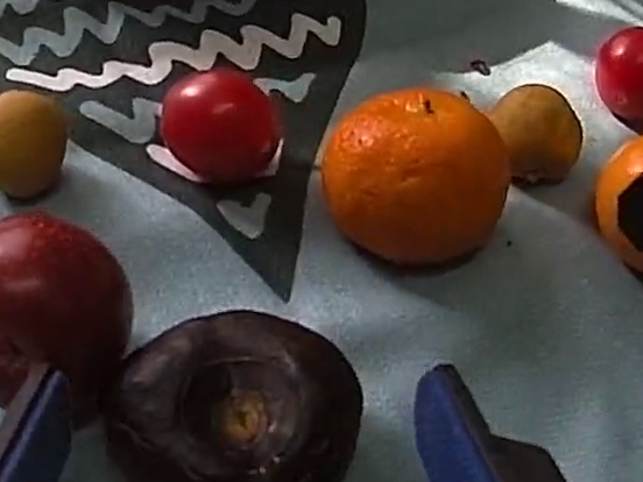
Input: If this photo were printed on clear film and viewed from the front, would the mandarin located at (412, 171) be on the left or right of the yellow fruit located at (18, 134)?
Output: right
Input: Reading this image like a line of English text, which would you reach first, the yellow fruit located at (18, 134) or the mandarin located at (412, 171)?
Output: the yellow fruit
